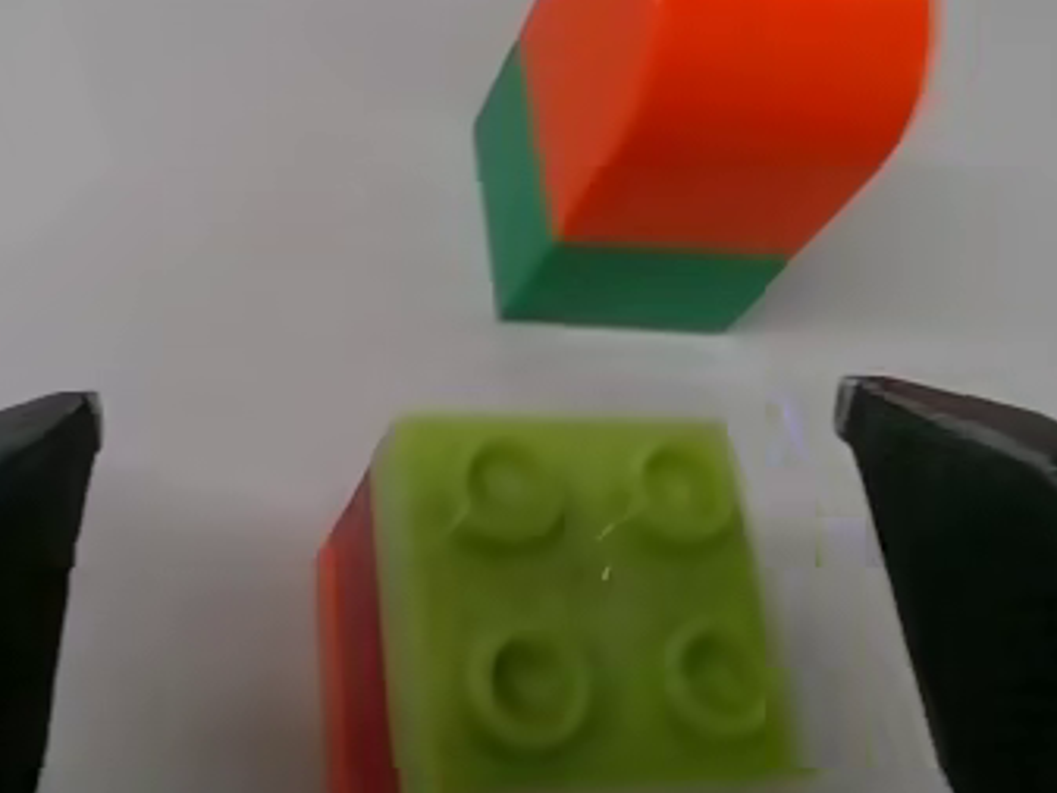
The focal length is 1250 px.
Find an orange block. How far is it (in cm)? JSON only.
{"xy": [722, 51], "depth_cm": 12.7}
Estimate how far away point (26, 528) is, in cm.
8.2
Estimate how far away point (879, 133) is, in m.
0.135
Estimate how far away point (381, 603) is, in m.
0.115
